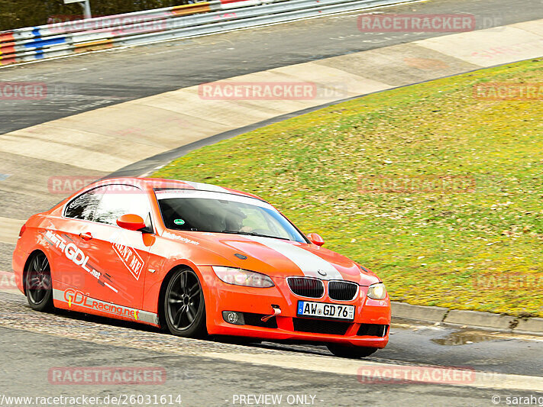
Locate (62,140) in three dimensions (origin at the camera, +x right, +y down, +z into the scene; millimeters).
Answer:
(-4798, -1436, 38351)

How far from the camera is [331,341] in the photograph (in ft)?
47.4

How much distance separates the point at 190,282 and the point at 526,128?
2173 cm

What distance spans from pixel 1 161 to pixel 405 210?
1135 centimetres

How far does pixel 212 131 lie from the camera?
1623 inches

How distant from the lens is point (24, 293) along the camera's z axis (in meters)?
18.3

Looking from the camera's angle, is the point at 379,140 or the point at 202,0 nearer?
the point at 379,140

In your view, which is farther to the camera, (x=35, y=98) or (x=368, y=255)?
(x=35, y=98)

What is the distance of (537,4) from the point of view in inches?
2654

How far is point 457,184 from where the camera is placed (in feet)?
95.2

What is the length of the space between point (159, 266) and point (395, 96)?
29.5 m

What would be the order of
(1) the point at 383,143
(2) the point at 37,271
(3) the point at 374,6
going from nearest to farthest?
(2) the point at 37,271, (1) the point at 383,143, (3) the point at 374,6

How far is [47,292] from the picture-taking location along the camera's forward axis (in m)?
17.5

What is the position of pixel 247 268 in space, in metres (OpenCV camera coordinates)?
(-0.20, 0.54, 13.98)

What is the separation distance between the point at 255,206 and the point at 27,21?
46613mm

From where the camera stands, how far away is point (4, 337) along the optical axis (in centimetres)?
1364

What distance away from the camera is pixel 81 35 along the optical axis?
5857 centimetres

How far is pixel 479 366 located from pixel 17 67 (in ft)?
137

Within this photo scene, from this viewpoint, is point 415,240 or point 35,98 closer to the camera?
point 415,240

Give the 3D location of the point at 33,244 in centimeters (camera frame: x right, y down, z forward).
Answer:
(-258, 45, 1811)

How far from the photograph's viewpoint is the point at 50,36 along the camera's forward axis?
57262 millimetres

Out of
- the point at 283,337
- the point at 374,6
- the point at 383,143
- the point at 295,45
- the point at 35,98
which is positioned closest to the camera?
the point at 283,337

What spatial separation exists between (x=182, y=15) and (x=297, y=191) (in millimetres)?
33040
